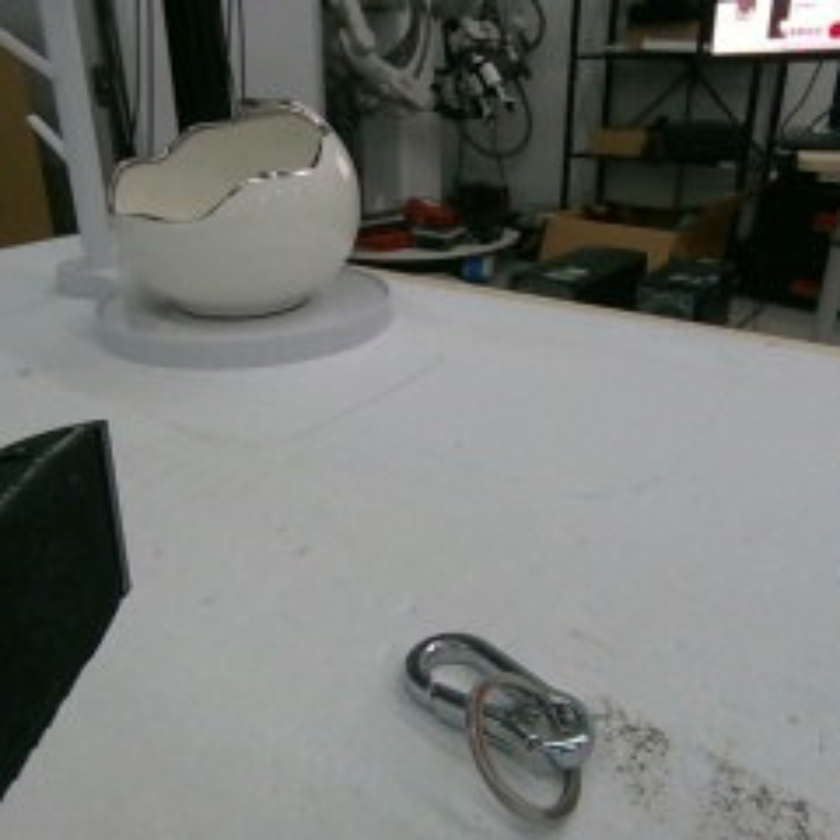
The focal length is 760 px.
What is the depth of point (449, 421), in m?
0.314
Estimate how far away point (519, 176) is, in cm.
356.4
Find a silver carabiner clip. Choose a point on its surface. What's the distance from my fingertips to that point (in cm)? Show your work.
Where the fingertips would meet: pixel (461, 463), depth ~ 11.2 cm
Silver carabiner clip: pixel (519, 715), depth ~ 16.5 cm
Forward = object depth - fingertip depth = 16.5 - 11.2 = 5.3 cm
Right of the fingertips ~ 1.7 cm
Down from the fingertips ~ 5.8 cm
Total distance = sqrt(forward**2 + right**2 + down**2) = sqrt(5.3**2 + 1.7**2 + 5.8**2) = 8.0 cm
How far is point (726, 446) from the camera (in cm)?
29.0
